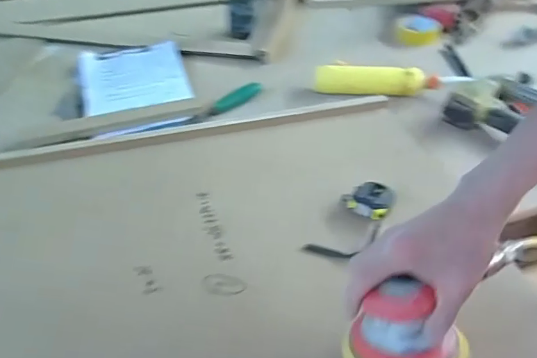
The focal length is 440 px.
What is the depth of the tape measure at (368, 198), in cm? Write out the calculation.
Endpoints: (341, 198), (394, 198)
Actual size ≈ 7.7 cm
Apparent size = 394 - 341 = 53 px
Depth = focal length * actual size / apparent size = 440 * 7.7 / 53 = 63.9 cm
